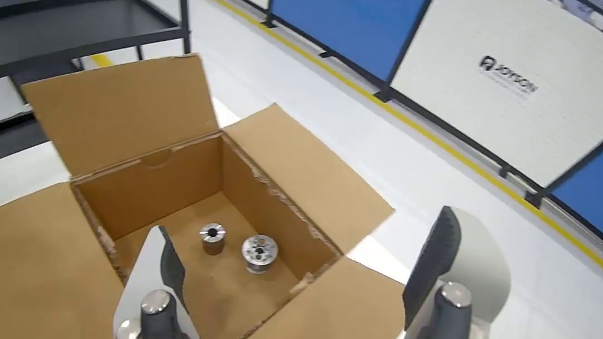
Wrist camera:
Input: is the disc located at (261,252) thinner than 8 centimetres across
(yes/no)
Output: yes
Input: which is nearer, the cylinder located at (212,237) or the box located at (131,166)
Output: the box
